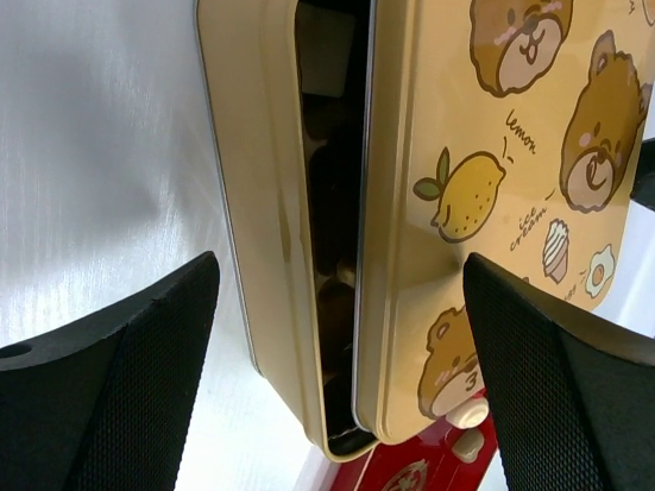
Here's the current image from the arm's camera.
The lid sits 8.6 cm from the gripper's fingertips.
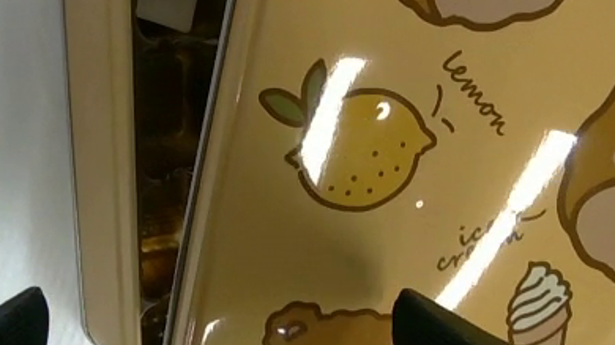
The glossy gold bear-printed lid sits 7.6 cm from the gripper's fingertips.
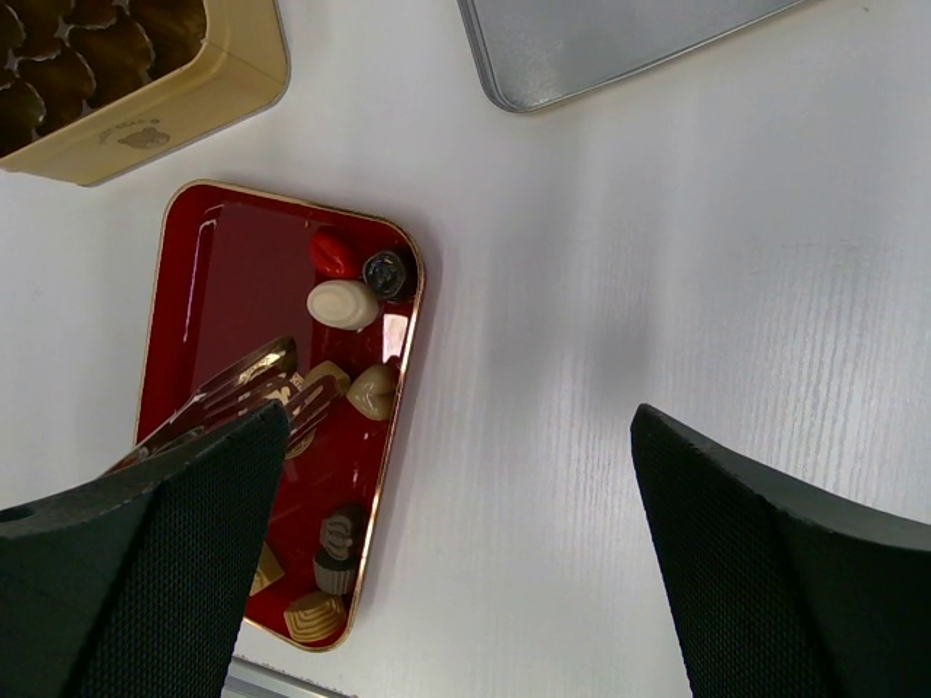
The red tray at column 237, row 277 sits 23.0 cm from the gripper's fingertips.
